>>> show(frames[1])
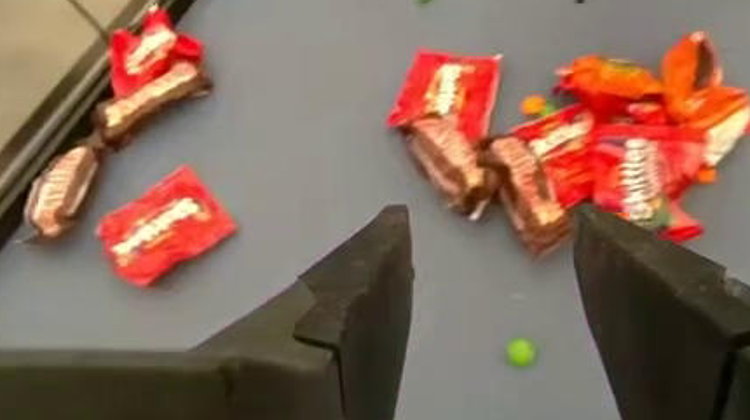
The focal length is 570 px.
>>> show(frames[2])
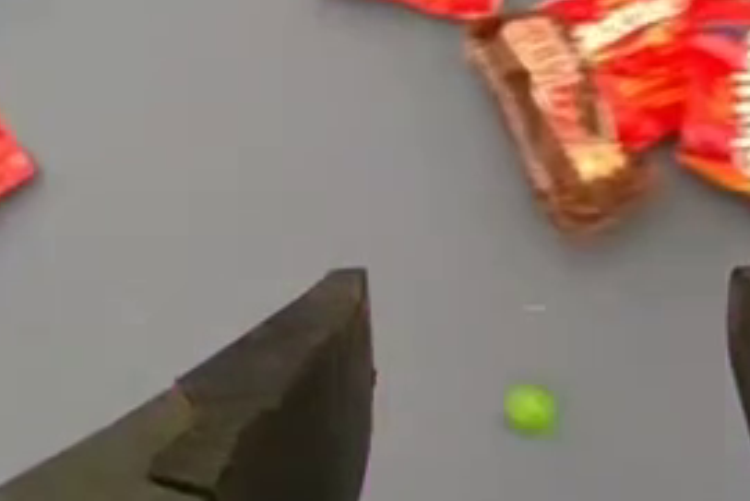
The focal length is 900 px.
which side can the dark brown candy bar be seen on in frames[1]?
left
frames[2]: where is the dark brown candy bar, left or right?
right
